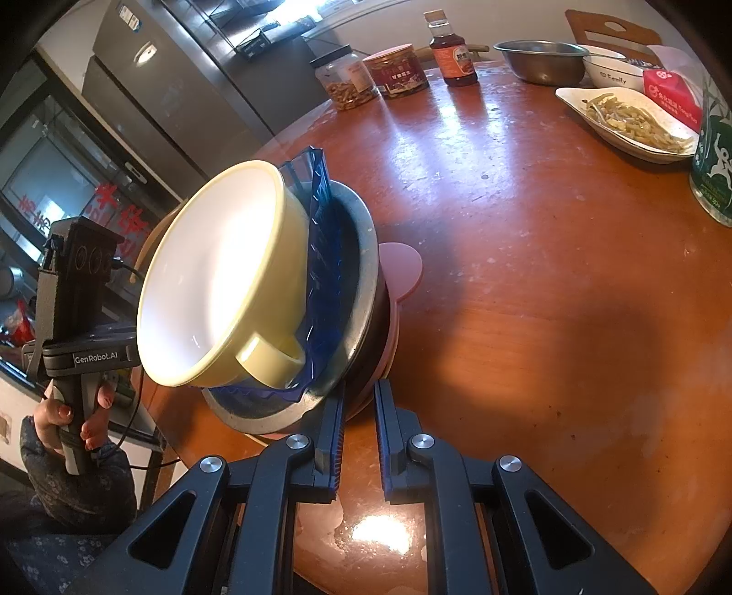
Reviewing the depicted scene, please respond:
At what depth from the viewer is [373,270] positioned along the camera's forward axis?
0.368 ft

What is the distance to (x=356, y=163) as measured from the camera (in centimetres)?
31.6

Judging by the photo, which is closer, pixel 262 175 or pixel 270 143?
pixel 262 175

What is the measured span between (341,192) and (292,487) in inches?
5.06

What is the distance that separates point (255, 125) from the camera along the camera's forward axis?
0.808 meters

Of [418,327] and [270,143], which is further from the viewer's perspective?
[270,143]

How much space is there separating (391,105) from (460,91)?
124mm

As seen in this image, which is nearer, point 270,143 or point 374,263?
point 374,263

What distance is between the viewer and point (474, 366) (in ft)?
0.467

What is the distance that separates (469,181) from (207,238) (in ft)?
0.684

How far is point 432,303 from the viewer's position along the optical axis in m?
0.173

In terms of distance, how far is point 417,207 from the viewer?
22.4 centimetres

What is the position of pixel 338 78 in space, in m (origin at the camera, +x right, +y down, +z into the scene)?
(-0.045, -0.462, 0.415)

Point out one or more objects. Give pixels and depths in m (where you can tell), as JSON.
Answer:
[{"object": "yellow handled bowl", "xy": [220, 284], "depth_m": 0.138}, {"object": "white bowl", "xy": [613, 73]}, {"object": "pink eared plate", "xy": [403, 270]}, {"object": "steel plate", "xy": [364, 256], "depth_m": 0.115}, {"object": "red tissue pack", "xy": [673, 96]}, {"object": "steel bowl", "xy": [540, 62]}]

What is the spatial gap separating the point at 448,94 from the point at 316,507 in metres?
0.532

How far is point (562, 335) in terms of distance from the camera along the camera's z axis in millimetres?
125

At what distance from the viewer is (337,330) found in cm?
10.9

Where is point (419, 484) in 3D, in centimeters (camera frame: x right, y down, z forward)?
(1.6, 4.6, 6.5)
